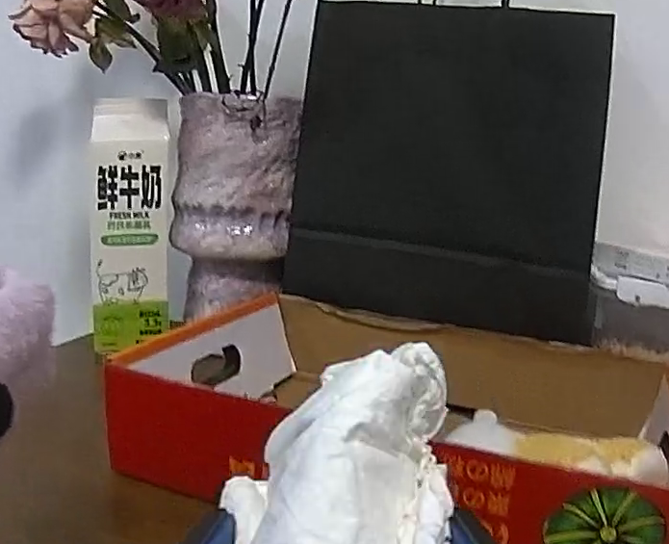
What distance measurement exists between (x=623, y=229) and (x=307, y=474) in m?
0.570

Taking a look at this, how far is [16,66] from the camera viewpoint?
0.854m

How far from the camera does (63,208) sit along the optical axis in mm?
853

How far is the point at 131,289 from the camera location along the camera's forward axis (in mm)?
638

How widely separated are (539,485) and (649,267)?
0.274 metres

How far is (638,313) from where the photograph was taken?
0.528 meters

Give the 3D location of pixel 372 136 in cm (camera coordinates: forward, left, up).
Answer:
(58.1, -3.0, 11.2)

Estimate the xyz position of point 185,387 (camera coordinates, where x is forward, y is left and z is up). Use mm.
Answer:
(377, 81, -61)

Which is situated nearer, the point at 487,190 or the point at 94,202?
the point at 487,190

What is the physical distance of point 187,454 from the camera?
0.386 metres

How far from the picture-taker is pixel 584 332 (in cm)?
53.4

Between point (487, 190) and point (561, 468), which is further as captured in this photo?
point (487, 190)

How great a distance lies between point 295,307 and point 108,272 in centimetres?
17.7

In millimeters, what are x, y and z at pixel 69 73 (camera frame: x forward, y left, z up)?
(824, 325, 252)

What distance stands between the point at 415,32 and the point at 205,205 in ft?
0.767

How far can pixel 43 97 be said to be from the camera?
2.767 feet

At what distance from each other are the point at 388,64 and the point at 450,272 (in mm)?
177

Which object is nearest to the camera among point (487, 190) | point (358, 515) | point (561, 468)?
point (358, 515)

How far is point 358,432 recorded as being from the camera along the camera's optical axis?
0.426 ft

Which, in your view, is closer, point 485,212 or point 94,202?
point 485,212

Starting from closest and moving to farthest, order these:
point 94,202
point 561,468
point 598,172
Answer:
1. point 561,468
2. point 598,172
3. point 94,202

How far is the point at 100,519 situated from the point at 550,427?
343mm

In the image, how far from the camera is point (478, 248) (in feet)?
1.829
